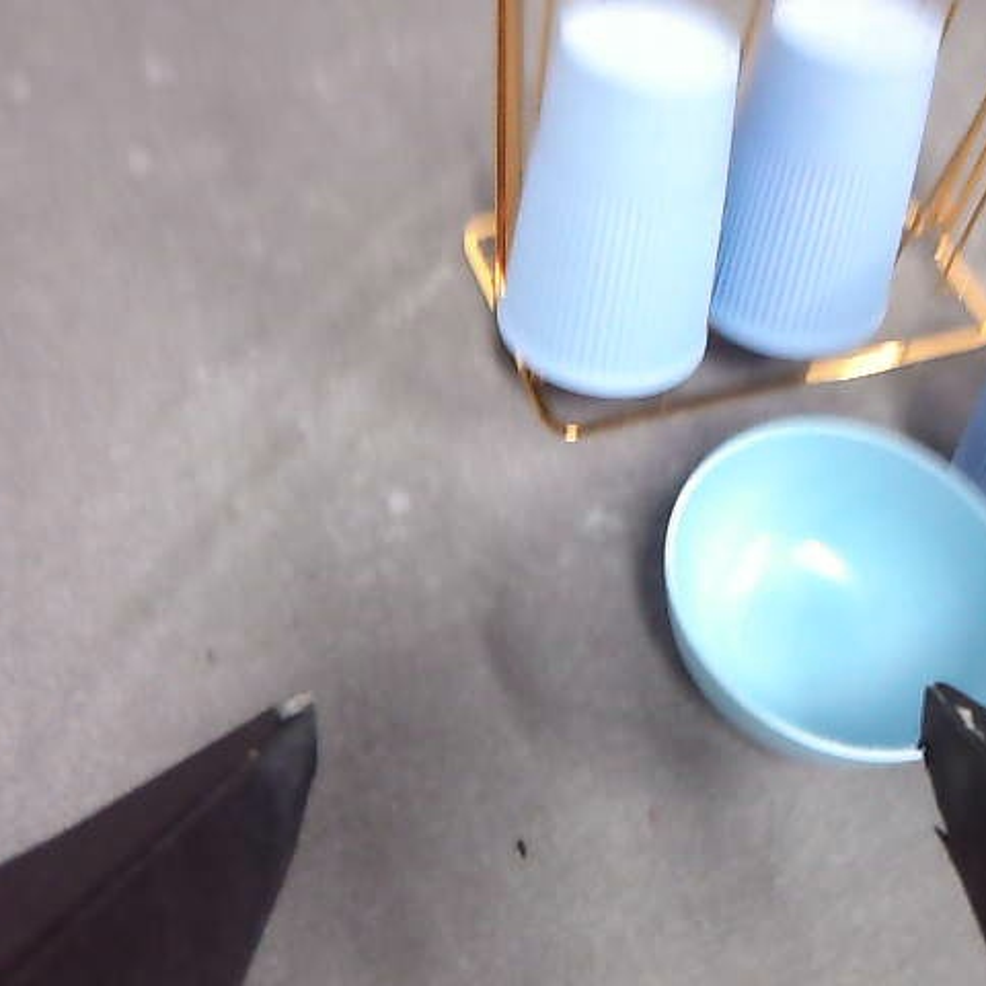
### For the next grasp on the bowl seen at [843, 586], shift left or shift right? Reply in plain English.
With respect to the fingers, the bowl seen at [843, 586] is located on the right.

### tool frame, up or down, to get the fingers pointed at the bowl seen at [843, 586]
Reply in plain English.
For pointing at the bowl seen at [843, 586], the required vertical shift in the gripper frame is down.

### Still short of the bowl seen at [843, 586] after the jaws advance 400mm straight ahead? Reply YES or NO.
NO

